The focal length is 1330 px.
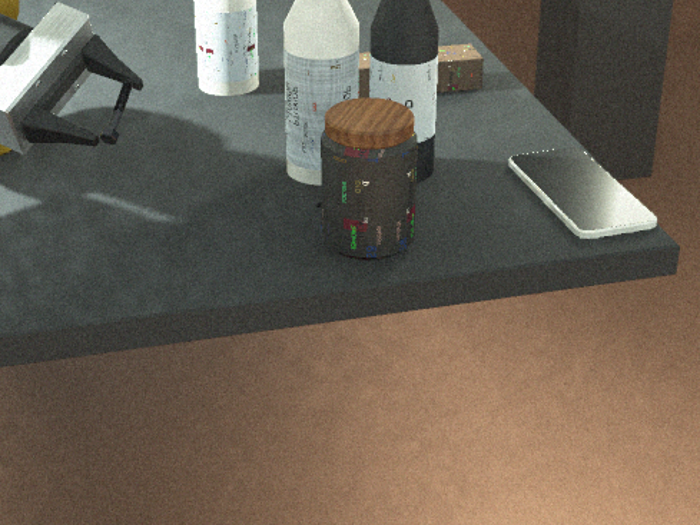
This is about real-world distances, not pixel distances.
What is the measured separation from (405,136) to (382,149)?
22mm

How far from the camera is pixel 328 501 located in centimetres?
194.1

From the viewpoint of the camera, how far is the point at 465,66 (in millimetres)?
1378

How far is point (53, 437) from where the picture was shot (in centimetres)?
206.9

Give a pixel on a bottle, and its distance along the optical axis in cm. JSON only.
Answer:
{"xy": [317, 62], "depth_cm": 114.1}

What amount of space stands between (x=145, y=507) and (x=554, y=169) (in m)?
0.969

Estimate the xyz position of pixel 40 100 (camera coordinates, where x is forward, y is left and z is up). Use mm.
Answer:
(1022, 238, 125)

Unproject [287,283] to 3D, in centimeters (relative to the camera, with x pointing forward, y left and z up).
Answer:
(105.2, 5.0, -1.7)

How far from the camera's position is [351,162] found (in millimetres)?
1037

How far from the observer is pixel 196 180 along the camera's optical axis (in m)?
1.208

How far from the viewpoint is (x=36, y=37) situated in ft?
3.370

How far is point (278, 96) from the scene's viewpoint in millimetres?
1377

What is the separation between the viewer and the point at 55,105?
1.035m

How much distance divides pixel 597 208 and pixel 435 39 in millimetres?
202

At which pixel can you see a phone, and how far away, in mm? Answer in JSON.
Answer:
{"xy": [581, 193], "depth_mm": 1170}
